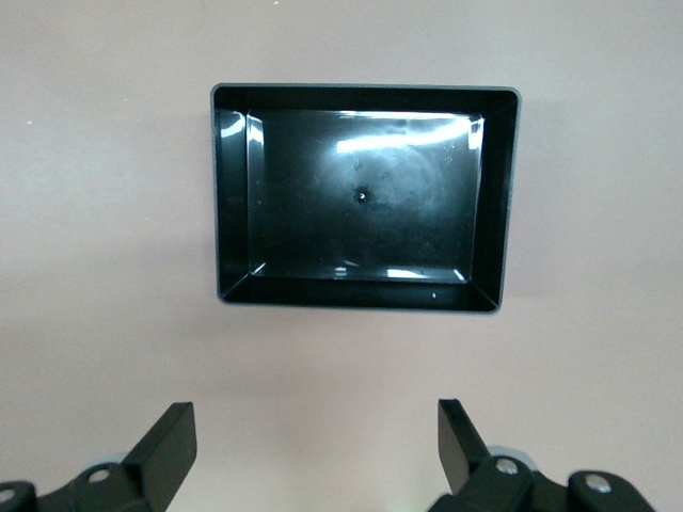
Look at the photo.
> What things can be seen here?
A black tray, a pale surface and two black gripper fingers.
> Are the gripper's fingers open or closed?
Open, spread apart
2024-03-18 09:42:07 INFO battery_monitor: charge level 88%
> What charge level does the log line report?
88%
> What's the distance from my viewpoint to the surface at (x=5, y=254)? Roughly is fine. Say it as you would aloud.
fifty-nine centimetres
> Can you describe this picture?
A shiny black rectangular tray sits on a plain pale surface, with two dark gripper fingers reaching in from the bottom of the view.
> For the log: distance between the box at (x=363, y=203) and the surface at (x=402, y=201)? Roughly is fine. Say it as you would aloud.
five centimetres
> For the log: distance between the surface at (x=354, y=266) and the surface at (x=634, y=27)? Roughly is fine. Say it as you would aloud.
forty-four centimetres
